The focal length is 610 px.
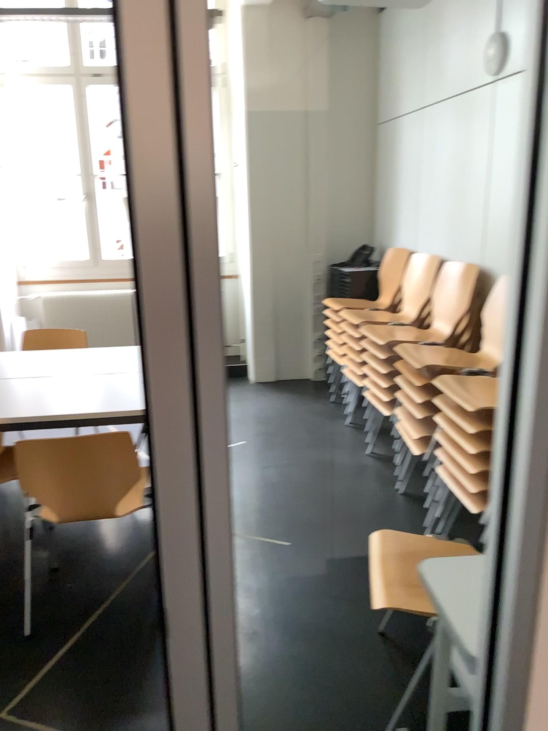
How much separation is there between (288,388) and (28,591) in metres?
1.37

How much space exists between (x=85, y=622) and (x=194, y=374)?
2.01m

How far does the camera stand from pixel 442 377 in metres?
2.44

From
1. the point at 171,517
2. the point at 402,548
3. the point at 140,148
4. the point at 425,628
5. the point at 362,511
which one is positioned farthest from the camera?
the point at 362,511

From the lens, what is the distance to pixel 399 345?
2539 millimetres

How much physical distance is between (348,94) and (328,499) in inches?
67.5

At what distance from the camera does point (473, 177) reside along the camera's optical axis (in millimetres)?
3139

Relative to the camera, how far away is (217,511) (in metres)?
0.77

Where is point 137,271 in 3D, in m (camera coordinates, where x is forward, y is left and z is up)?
(0.68, 0.15, 0.10)

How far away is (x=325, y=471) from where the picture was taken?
2.66m

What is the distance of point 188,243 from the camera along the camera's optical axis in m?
0.68

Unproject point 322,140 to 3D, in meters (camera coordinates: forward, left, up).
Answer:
(2.23, -0.18, 0.80)

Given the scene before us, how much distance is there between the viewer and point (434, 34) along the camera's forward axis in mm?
3479

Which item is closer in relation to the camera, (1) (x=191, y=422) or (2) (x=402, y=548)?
(1) (x=191, y=422)

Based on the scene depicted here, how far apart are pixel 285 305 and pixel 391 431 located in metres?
0.72

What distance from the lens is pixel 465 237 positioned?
129 inches

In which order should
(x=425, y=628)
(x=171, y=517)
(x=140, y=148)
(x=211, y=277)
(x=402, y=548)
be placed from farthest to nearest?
1. (x=425, y=628)
2. (x=402, y=548)
3. (x=171, y=517)
4. (x=211, y=277)
5. (x=140, y=148)

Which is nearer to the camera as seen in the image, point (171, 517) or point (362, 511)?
point (171, 517)

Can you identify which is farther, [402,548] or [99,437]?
[99,437]

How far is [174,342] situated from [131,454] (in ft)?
5.99

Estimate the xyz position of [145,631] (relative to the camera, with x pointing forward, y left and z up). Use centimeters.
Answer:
(234, 49, -106)

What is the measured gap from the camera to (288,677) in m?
2.10

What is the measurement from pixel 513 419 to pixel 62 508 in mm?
1896
